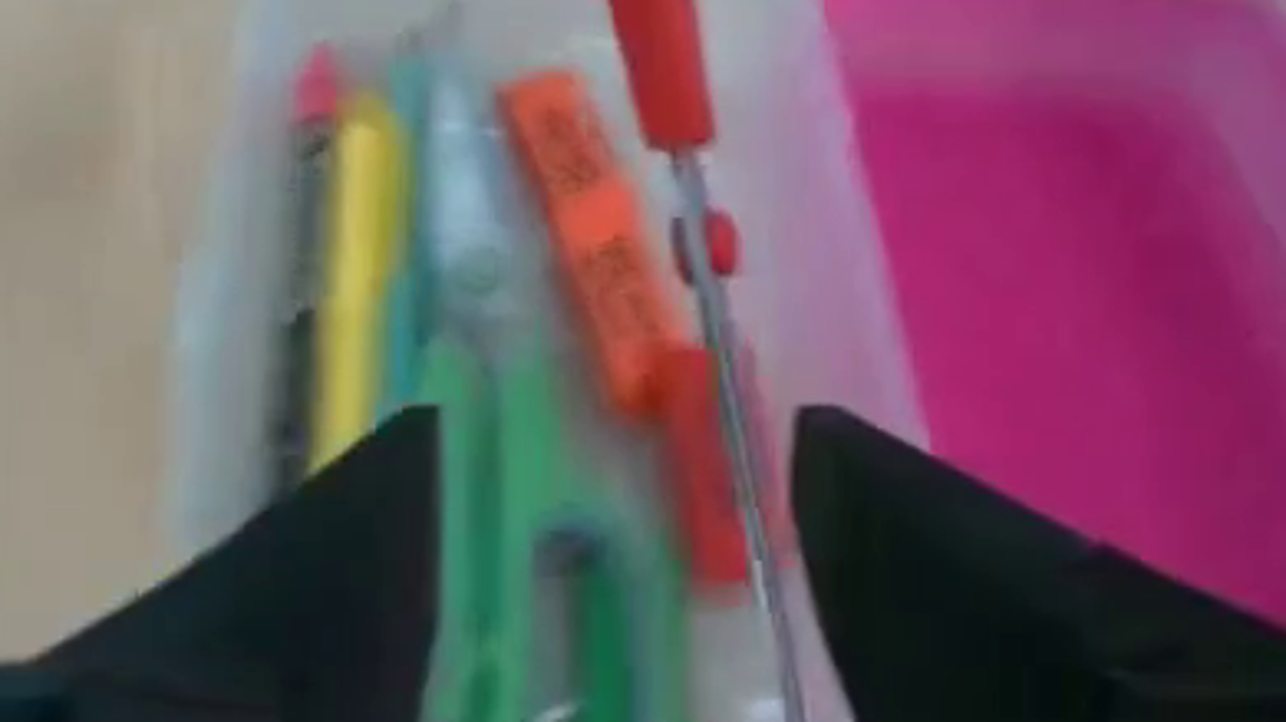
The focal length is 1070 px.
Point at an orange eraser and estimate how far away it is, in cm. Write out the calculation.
Location: (614, 271)
Edge pixels: (557, 258), (641, 228)
Apparent size = sqrt((641 - 557)^2 + (258 - 228)^2) = 89 px
Real size ≈ 2.1 cm
Depth = focal length * real size / apparent size = 1070 * 2.1 / 89 = 25.2 cm
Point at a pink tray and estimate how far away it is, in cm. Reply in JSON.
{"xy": [1228, 374], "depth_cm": 25.7}
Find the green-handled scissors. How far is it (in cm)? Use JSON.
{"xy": [542, 522], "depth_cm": 19.6}
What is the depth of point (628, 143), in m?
0.270
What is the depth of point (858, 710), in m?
0.090
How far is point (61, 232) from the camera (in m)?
0.239
